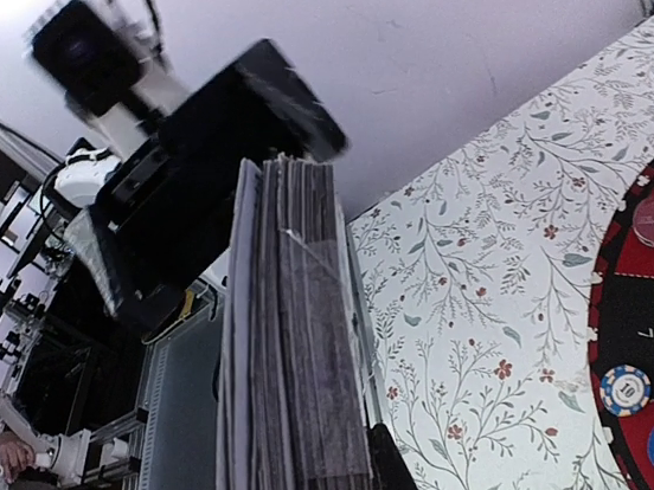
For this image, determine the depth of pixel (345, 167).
0.675 m

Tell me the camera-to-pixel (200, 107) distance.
0.171 m

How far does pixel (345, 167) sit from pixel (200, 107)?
0.517 m

